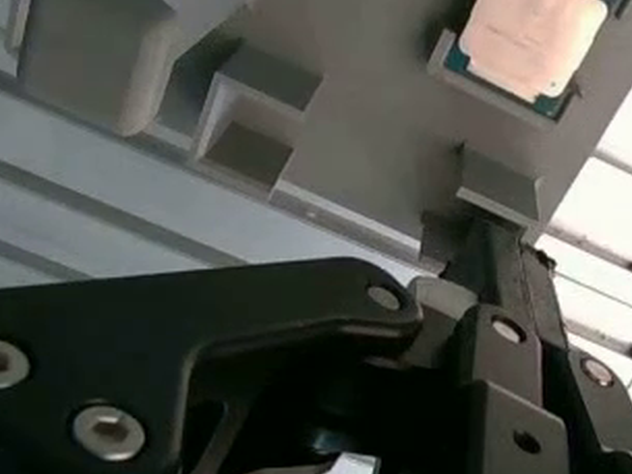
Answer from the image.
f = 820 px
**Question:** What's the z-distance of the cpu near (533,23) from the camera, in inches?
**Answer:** Approximately 11.3 inches

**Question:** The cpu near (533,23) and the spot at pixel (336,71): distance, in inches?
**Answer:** Approximately 3.1 inches

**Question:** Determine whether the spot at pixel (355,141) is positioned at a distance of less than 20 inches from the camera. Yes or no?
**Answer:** Yes

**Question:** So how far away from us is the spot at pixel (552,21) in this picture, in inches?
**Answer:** Approximately 11.3 inches

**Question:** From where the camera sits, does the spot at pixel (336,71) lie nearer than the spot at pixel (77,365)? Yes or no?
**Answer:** No

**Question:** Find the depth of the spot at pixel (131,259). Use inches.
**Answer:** Approximately 15.3 inches

